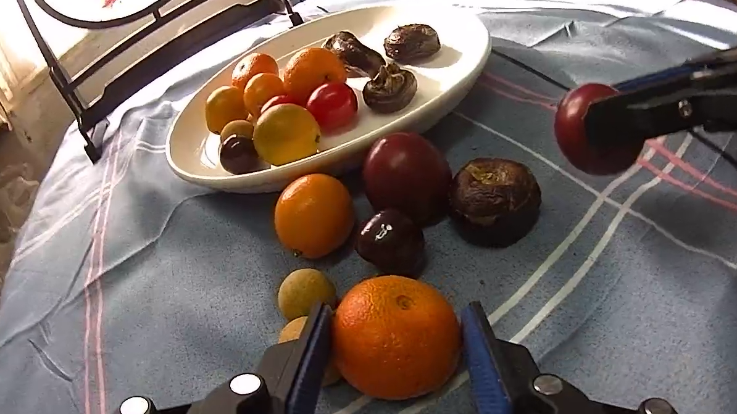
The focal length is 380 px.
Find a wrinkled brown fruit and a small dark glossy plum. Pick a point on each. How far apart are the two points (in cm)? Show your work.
Wrinkled brown fruit: at (494, 201), depth ≈ 15.2 cm
Small dark glossy plum: at (391, 242), depth ≈ 15.0 cm
Gap in the image plane ≈ 4.5 cm
Depth gap = 15.2 − 15.0 = 0.2 cm
Distance = √(gap in the image plane² + depth gap²) = √(4.5² + 0.2²) = 4.5 cm
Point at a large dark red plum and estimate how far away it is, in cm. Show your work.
Pixel: (407, 176)
Edge pixels: (365, 159), (449, 193)
Size in pixels = √((449 − 365)² + (193 − 159)²) = 91 px
Physical size ≈ 4.0 cm
Depth = focal length × physical size / size in pixels = 380 × 4.0 / 91 = 16.7 cm
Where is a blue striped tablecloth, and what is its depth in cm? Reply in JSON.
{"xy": [616, 309], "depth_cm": 12.3}
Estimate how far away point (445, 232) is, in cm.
17.3
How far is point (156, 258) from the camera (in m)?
0.212
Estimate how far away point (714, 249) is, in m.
0.118
